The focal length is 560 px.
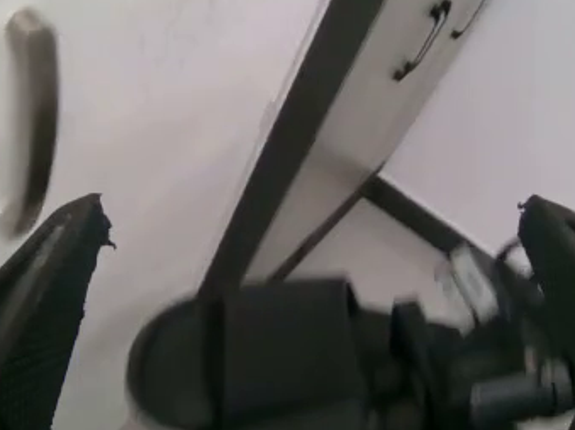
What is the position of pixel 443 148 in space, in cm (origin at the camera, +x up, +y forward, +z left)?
(13.5, 114.5, -31.5)

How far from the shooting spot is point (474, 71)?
3.555 feet

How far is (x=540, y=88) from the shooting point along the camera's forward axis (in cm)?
106.1

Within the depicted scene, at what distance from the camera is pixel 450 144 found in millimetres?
1138

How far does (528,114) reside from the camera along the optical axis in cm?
108.7

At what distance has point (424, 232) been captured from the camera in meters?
1.228

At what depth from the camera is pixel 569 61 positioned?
40.44 inches

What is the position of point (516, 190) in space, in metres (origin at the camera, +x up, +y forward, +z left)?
(0.050, 1.158, -0.469)

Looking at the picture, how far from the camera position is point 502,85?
1074 mm

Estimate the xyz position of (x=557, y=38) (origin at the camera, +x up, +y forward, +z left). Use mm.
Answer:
(316, 1016, -481)

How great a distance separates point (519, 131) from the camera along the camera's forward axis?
1.105 m

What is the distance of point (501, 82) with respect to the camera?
1.074 m
